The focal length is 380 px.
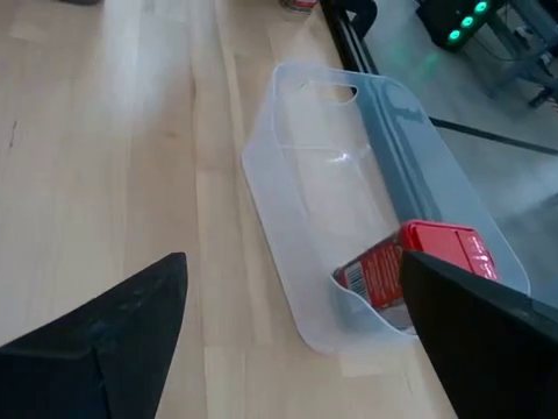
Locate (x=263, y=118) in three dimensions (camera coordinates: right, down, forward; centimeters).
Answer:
(-1.2, -6.7, 28.0)

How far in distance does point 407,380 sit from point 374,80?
23.1 centimetres

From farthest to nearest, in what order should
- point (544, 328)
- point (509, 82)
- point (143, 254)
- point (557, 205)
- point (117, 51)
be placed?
point (509, 82), point (557, 205), point (117, 51), point (143, 254), point (544, 328)

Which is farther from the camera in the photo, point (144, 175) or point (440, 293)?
point (144, 175)

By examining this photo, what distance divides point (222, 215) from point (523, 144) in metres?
3.04

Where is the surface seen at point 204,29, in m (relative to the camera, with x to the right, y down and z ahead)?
(-0.077, -0.183, 0.383)

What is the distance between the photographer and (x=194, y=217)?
0.26 m

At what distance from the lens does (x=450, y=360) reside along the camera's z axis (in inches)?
3.39

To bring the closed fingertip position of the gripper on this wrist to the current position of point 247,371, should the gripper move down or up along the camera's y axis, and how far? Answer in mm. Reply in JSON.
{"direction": "down", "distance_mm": 78}

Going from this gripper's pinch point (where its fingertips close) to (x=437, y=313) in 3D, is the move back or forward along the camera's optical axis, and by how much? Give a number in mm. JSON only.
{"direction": "back", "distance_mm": 20}

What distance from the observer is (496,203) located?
2150 millimetres

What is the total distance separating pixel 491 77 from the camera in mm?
3087

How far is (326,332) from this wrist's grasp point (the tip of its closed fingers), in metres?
0.17

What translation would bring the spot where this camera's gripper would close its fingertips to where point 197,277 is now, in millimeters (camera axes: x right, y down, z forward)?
(-56, 25, 132)

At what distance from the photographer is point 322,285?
0.912 feet

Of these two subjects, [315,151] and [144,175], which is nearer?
[144,175]

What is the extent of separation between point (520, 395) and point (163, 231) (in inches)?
8.51

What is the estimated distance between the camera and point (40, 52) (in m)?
0.28

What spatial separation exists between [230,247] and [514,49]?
3603mm

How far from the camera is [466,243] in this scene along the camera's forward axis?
0.24 metres

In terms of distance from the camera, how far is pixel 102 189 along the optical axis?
24.3 centimetres

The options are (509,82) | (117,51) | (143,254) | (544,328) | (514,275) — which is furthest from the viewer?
(509,82)

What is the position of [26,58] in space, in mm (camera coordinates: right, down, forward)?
(-187, -111, 269)

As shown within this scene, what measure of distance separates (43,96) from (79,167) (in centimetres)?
6.5

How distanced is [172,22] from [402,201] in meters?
0.28

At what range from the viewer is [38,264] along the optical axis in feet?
0.67
